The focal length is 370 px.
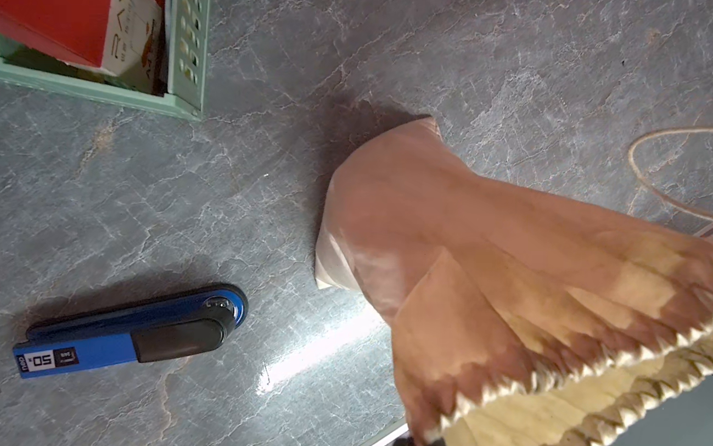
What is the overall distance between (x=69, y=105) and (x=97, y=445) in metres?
0.268

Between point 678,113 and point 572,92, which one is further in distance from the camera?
point 678,113

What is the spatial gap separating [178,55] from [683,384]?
0.991 feet

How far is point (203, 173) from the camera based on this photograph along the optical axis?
34.6 centimetres

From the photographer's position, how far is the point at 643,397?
0.313 ft

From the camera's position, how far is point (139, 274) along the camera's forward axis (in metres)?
0.347

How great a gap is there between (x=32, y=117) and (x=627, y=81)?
0.577 meters

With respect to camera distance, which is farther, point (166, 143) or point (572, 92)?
point (572, 92)

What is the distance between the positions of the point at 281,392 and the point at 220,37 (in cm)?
30.7

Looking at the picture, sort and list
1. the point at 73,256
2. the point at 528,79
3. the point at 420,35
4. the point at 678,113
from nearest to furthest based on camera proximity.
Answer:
the point at 73,256, the point at 420,35, the point at 528,79, the point at 678,113

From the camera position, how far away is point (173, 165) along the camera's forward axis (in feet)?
1.119

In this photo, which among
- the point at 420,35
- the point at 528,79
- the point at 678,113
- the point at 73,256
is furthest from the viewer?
the point at 678,113

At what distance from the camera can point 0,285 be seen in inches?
13.08

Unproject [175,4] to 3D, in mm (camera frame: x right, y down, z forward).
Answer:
(-102, -119, 245)

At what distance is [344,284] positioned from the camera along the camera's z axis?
1.170 ft

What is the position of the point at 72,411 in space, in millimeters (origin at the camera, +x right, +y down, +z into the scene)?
(-236, 151, 352)

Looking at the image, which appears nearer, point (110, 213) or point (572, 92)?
point (110, 213)

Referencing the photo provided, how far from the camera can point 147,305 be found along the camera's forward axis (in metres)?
0.349

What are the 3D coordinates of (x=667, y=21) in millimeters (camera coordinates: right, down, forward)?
(383, -233, 410)

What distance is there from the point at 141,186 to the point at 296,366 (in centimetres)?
20.2

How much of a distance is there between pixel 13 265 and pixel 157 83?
0.559ft

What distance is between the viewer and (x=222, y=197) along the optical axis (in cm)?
35.1

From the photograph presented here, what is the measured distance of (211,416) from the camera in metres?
0.373
